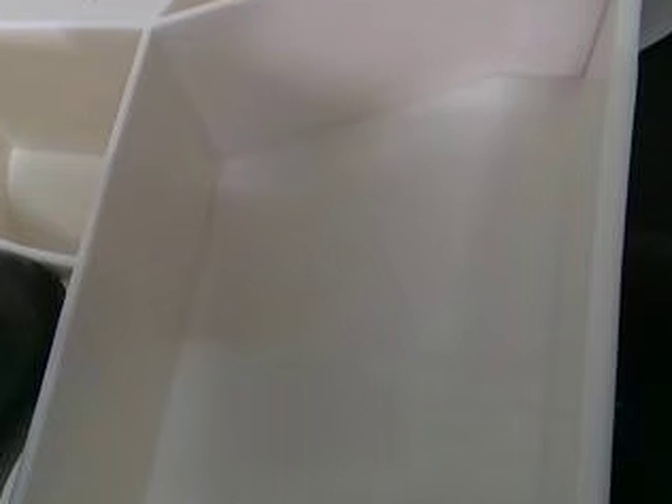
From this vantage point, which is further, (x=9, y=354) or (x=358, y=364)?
(x=358, y=364)

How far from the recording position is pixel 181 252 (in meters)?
0.104

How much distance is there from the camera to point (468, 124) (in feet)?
0.344

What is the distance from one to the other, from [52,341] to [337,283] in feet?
0.112

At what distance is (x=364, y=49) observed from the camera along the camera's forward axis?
0.099 m

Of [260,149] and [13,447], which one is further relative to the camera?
[260,149]

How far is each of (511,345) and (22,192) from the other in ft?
0.226

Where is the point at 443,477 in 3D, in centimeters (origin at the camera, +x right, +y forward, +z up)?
(1.1, 9.2, -2.3)

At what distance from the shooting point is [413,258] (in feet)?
0.335

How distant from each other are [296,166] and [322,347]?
23mm

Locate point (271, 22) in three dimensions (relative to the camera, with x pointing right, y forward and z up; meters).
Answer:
(-0.007, 0.094, 0.025)

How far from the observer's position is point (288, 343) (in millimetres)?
101

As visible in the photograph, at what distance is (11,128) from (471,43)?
0.063 metres

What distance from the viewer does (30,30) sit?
0.320 feet

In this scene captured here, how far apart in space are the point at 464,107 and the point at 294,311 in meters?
0.032

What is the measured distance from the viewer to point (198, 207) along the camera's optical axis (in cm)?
10.7

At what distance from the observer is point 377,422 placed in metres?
0.096

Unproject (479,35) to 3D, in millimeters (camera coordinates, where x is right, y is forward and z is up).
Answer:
(16, 99, 25)

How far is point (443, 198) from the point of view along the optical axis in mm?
103
